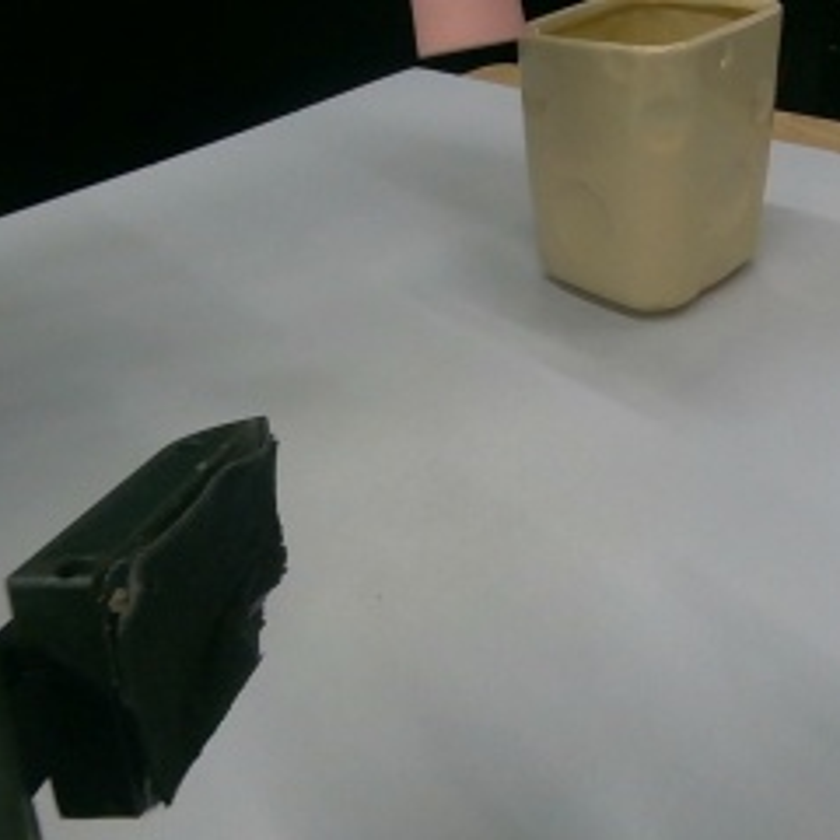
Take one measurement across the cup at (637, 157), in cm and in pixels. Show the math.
Physical size: about 9.8 cm
Edges: (526, 157), (768, 157)
Size in the image = 768 - 526 = 242 px
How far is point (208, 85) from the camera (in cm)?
66.2
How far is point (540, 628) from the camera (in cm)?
21.4
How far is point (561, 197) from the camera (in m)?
0.315
